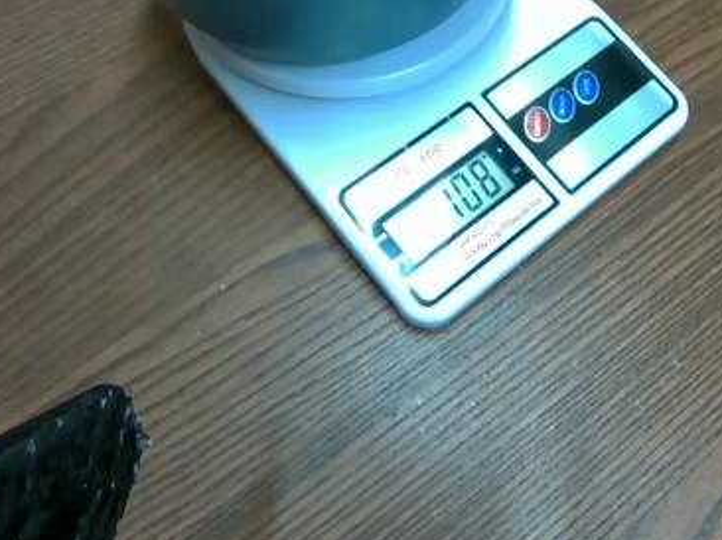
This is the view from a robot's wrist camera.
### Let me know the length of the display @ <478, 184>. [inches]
2.0 inches, roughly.

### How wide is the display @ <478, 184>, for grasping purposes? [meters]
0.021 meters or so.

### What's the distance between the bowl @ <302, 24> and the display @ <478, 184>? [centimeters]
9.0 centimeters

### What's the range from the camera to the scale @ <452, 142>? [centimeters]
The depth is 25.4 centimeters.

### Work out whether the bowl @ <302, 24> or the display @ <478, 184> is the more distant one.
The display is the farther one.

